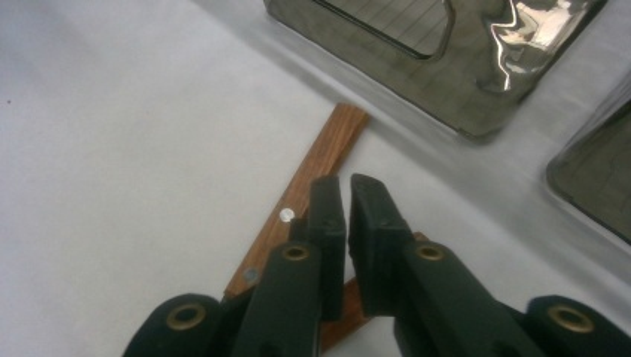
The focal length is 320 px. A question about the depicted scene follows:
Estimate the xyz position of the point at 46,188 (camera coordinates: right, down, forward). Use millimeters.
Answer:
(-136, 5, 162)

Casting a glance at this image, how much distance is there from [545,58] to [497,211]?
0.062 m

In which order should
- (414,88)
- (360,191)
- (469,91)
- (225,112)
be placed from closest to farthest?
(360,191) < (469,91) < (414,88) < (225,112)

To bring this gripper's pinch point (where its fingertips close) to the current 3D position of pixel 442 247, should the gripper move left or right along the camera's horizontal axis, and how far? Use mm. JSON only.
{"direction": "right", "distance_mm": 19}

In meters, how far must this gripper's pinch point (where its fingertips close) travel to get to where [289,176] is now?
0.044

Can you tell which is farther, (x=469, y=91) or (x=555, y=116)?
(x=555, y=116)

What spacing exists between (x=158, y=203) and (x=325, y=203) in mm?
102

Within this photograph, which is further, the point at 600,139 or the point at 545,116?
the point at 545,116

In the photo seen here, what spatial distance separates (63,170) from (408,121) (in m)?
0.177

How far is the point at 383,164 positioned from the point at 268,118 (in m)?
0.062

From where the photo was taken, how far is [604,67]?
6.14 inches

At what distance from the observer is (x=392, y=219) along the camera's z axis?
2.94 inches

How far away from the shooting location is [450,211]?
136 millimetres

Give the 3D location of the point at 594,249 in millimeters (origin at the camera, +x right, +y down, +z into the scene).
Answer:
(108, 27, 125)

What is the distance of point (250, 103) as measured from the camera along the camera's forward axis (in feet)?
0.559

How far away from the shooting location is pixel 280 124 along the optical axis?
0.535 feet

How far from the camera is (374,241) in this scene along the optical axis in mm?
72

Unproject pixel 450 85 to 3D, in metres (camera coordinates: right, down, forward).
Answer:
(0.054, -0.037, 0.129)

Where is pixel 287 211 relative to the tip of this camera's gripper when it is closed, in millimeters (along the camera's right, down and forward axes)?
(-20, 7, 18)

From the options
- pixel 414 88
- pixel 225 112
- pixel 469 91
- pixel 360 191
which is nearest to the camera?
pixel 360 191

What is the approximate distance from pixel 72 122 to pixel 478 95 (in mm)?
204

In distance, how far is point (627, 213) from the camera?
0.113m

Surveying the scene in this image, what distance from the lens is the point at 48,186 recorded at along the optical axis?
163 mm

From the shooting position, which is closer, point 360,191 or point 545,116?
point 360,191

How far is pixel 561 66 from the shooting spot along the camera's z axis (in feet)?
0.521

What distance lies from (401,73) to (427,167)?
4.4 centimetres

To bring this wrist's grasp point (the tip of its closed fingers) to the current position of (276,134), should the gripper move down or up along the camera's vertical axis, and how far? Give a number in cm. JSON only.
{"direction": "up", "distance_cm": 2.8}
